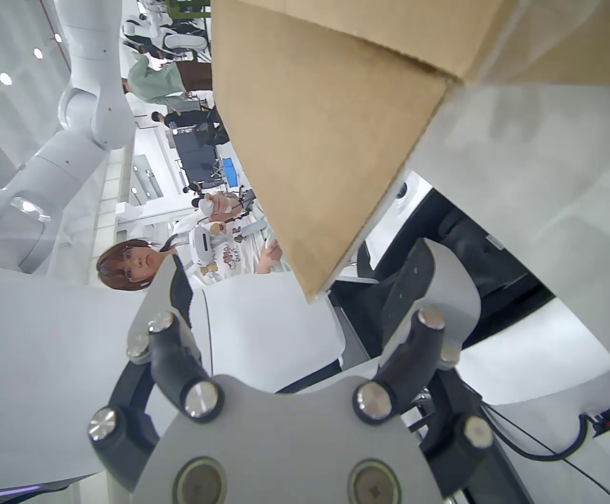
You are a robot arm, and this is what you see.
- in the picture how much farther away the point at column 199, row 224 is than the point at column 484, row 238
Give it in mm. Digits only.
= 467
- closer one? the point at column 127, row 156 / the point at column 145, row 388
= point at column 145, row 388
- Camera-wise, the point at column 158, row 30 or the point at column 481, row 110, which is closer?
= point at column 481, row 110
- How far away does the point at column 408, row 214 sit from the point where this was shot in mm? Digits only.
= 579
